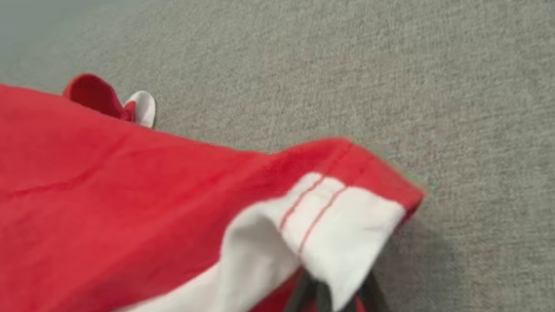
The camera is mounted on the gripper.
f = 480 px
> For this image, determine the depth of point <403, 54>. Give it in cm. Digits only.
15.7
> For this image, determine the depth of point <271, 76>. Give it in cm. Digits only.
18.3
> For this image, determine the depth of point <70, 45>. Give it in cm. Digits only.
31.8
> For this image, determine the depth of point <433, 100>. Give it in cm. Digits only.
13.8
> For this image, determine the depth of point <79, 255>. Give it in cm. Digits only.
12.0
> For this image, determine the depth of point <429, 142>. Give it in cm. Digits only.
13.0
